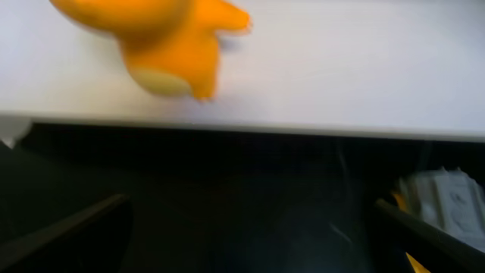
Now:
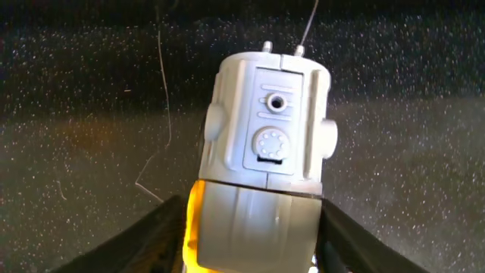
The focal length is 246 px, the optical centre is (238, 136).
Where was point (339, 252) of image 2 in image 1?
on the gripper
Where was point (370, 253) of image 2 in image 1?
on the gripper
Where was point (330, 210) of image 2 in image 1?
on the gripper
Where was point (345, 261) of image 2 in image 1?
on the gripper
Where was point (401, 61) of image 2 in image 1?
out of view
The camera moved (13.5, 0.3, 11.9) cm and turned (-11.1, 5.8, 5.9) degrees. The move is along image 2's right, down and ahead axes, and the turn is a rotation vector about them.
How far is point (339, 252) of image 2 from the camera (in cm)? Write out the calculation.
In image 1: it moves with the camera, so can't triangulate
Depth: about 7.0 cm
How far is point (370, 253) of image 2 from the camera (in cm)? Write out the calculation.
In image 1: it moves with the camera, so can't triangulate
Depth: about 6.1 cm
